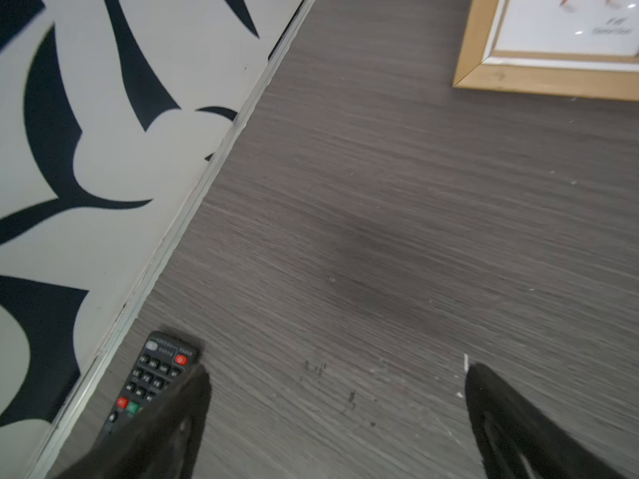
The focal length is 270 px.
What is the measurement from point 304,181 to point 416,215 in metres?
0.103

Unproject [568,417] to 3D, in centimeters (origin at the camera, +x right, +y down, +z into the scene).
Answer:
(14.2, 9.5, 14.8)

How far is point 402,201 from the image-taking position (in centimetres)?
21.3

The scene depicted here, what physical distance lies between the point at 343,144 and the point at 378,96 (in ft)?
0.192

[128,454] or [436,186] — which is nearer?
[128,454]

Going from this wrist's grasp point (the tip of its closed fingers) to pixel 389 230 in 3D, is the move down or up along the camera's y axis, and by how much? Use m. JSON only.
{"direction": "up", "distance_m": 0.054}

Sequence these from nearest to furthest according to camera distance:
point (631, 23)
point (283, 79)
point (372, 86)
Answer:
point (631, 23) < point (372, 86) < point (283, 79)

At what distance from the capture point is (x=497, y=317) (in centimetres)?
17.2

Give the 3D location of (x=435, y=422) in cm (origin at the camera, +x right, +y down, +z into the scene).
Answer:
(7.1, 10.5, 16.3)

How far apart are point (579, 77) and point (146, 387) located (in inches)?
15.13

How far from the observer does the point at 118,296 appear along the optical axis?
0.982 ft

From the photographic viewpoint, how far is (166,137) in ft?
0.945

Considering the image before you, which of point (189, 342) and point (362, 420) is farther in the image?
point (189, 342)

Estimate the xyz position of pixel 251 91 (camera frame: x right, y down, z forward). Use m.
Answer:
(-0.086, -0.180, 0.344)

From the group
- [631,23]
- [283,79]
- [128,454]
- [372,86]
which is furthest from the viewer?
[283,79]

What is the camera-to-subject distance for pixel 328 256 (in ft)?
0.703

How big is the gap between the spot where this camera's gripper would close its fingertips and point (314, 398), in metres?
0.103

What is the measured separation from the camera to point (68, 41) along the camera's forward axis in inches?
8.05

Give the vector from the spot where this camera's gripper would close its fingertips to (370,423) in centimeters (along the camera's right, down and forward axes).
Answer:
(2.8, 6.2, 7.5)

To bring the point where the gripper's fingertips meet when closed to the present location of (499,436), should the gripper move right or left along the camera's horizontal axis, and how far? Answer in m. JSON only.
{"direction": "right", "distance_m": 0.049}

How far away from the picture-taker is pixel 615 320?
0.511 ft

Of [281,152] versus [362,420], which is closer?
[362,420]

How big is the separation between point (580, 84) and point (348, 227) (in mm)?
203

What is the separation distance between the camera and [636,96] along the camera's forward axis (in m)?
0.181

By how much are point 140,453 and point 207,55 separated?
341mm

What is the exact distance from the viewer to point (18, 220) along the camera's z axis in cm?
21.6

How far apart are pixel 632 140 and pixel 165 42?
1.326 ft
